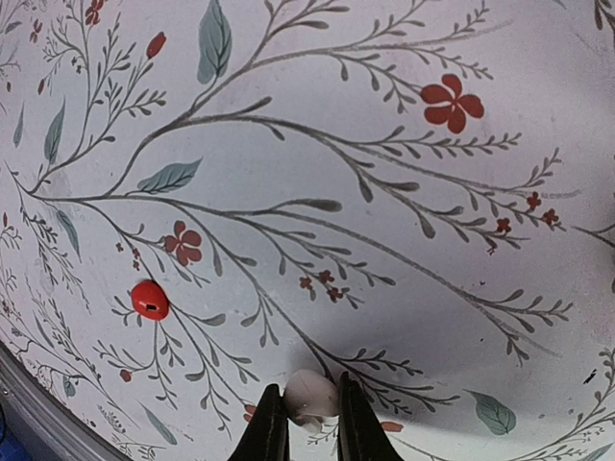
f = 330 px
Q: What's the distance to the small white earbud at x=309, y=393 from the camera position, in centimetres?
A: Somewhere near 8.7 cm.
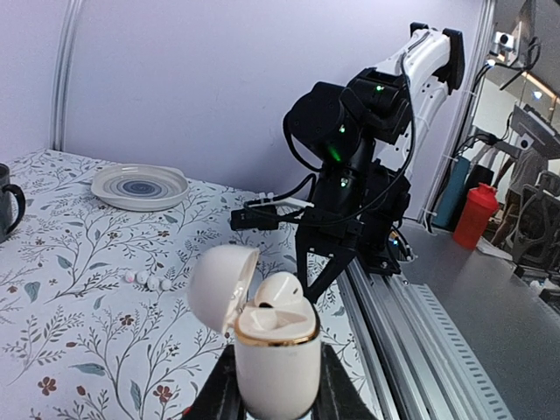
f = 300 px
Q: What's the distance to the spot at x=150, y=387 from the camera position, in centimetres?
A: Somewhere near 19.3 cm.
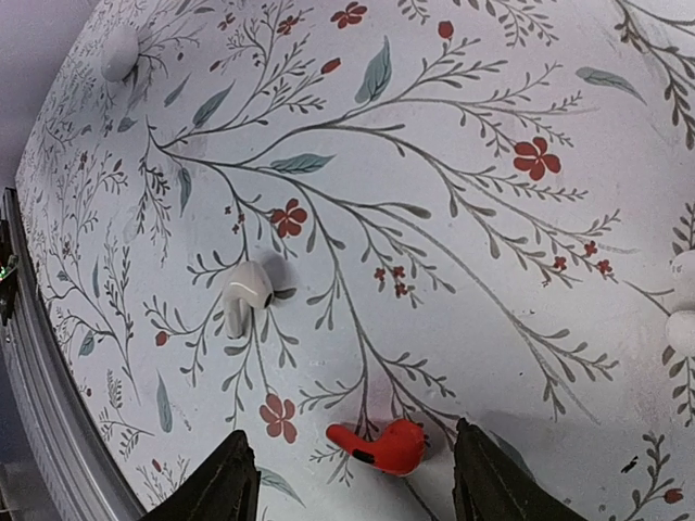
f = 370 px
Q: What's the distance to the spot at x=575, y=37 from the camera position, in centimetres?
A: Somewhere near 9.5 cm.
